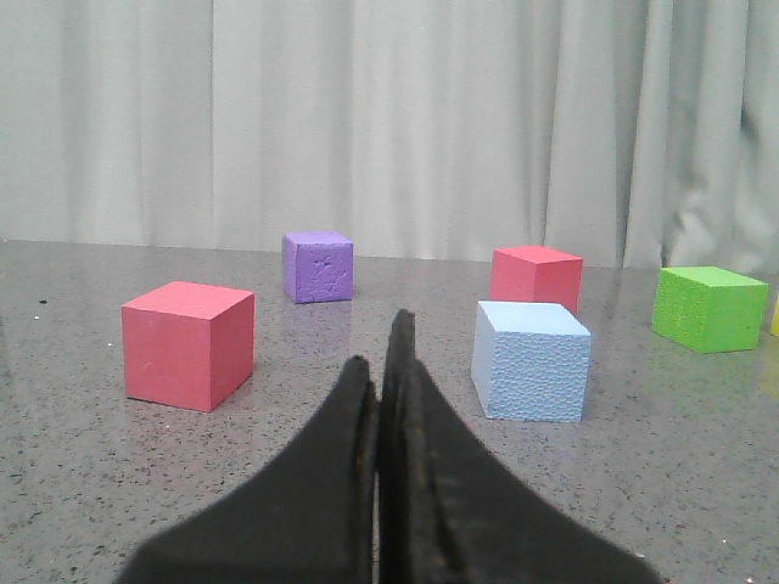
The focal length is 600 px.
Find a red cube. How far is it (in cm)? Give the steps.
Pixel: (189, 344)
Opposite edges: (123, 346), (253, 346)
Size in the image = 253 − 123 = 130 px
Actual size ≈ 8.2 cm
Depth = focal length × actual size ÷ size in the image = 600 × 8.2 ÷ 130 = 37.8 cm
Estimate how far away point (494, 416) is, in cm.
37.8
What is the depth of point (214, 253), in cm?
78.0
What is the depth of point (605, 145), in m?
0.76
